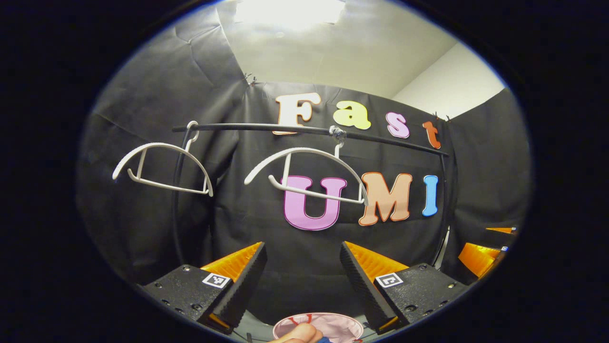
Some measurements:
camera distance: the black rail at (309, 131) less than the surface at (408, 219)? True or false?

true

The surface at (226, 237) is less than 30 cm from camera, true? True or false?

false

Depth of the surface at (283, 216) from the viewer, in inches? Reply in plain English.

The surface at (283, 216) is at a depth of 25.3 in.

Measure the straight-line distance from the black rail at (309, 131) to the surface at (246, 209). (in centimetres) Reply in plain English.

The distance from the black rail at (309, 131) to the surface at (246, 209) is 50.8 cm.

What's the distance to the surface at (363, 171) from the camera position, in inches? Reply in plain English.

The surface at (363, 171) is at a depth of 26.9 in.

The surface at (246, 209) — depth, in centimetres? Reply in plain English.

From where the picture was taken, the surface at (246, 209) is about 63.5 cm away.

